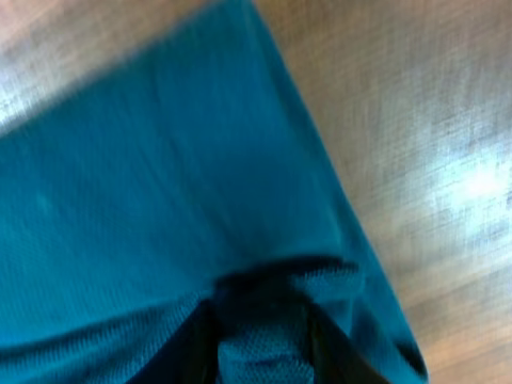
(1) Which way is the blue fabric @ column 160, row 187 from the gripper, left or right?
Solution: left
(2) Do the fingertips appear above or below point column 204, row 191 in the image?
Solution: below
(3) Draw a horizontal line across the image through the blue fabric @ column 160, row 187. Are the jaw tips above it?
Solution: no
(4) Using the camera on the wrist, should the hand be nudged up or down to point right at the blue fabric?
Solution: up
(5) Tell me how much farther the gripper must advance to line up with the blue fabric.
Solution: 1.1 cm
